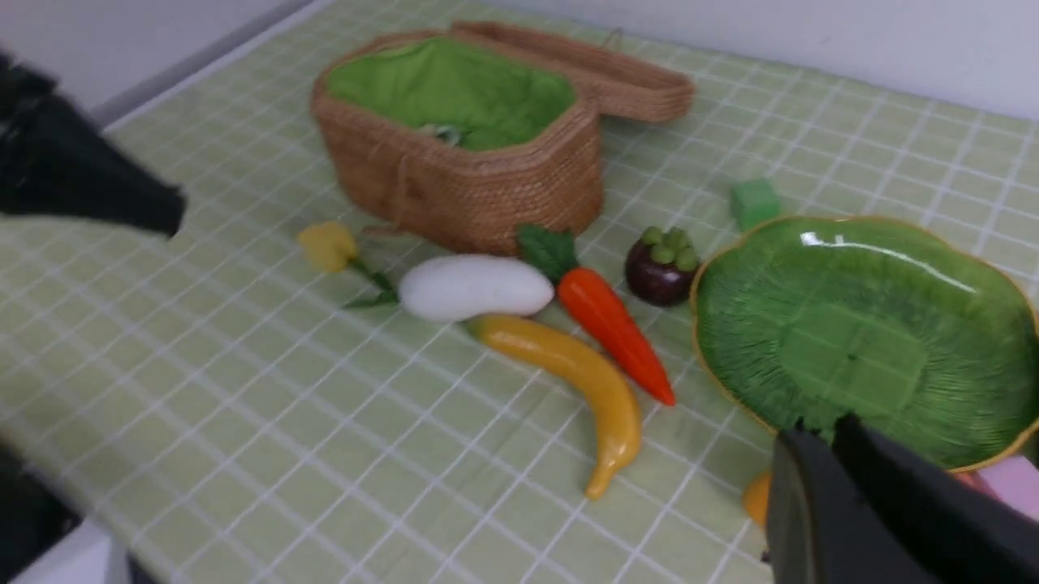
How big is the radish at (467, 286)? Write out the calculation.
True span ~ 12.4 cm
Opposite edges: (398, 293), (548, 280)
Span in the image = sqrt((548 - 398)**2 + (293 - 280)**2) = 151 px
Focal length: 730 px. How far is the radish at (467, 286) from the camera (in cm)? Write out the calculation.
Distance from the camera = focal length * true span / span in the image = 730 * 12.4 / 151 = 59.9 cm
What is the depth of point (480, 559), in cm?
49.2
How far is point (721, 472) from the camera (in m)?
0.520
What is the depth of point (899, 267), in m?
0.602
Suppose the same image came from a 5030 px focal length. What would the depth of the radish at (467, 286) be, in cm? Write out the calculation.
Distance from the camera = focal length * true span / span in the image = 5030 * 12.4 / 151 = 413.1 cm
